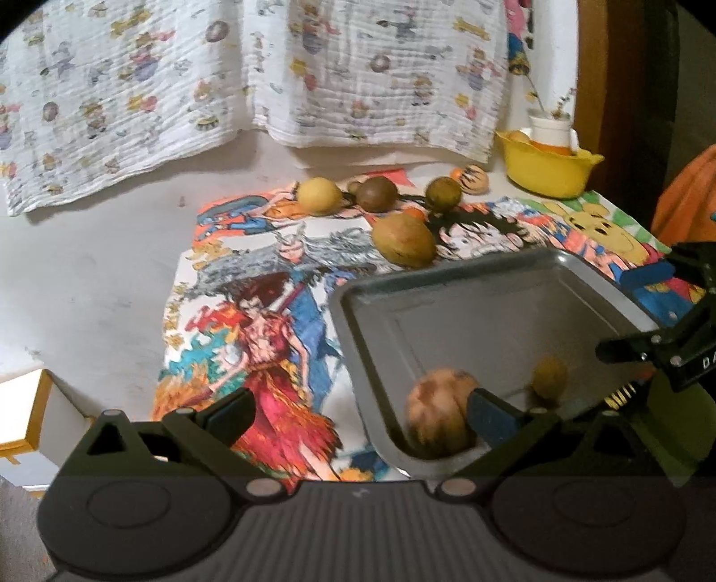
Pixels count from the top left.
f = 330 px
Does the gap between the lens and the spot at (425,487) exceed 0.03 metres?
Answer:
Yes.
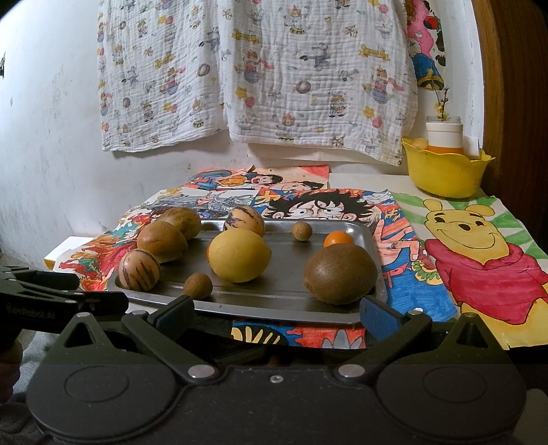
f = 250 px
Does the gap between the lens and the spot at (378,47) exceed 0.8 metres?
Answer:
No.
